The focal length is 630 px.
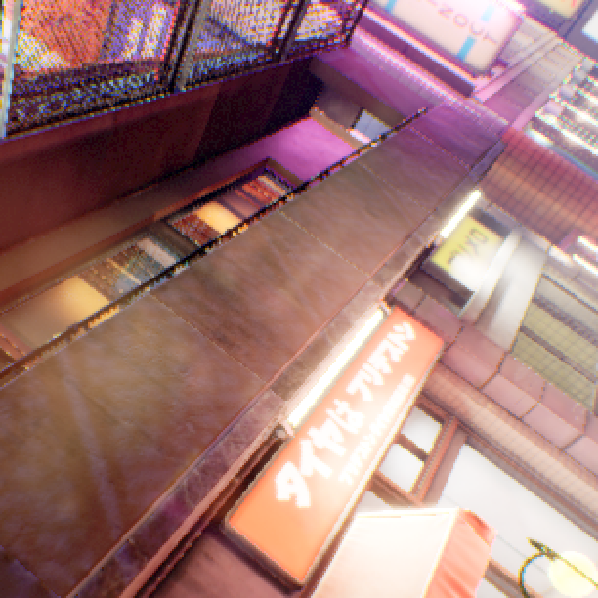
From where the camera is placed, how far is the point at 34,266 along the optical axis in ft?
19.4

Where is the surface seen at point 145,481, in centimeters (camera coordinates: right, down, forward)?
(-83, 99, 319)

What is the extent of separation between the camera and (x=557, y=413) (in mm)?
7429

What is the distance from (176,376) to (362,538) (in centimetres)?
209

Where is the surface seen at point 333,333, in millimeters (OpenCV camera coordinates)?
(251, 299, 5007)

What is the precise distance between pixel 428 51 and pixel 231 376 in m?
14.9

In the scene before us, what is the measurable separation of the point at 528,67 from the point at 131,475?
20.6 meters

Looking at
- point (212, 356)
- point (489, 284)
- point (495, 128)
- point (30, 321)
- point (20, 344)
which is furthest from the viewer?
point (495, 128)

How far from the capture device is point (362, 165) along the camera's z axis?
764cm

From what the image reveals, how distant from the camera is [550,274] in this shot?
10.6 meters

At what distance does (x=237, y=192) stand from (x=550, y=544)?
6480 millimetres

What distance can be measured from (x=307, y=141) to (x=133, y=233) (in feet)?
15.1

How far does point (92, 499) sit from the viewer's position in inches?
117

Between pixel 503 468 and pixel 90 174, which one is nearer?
pixel 90 174

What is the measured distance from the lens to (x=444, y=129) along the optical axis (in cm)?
993

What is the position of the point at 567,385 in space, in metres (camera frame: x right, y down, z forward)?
(4.64, 1.61, 11.39)

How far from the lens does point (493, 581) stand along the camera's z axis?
6180 millimetres

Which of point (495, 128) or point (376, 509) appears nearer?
point (376, 509)

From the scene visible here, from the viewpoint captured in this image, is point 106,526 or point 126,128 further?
point 126,128

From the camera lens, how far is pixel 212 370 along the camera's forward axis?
4048mm

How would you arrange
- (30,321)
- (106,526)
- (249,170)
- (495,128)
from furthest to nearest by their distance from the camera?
(495,128) > (249,170) > (30,321) > (106,526)

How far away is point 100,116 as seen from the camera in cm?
607

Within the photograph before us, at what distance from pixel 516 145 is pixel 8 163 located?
1195cm
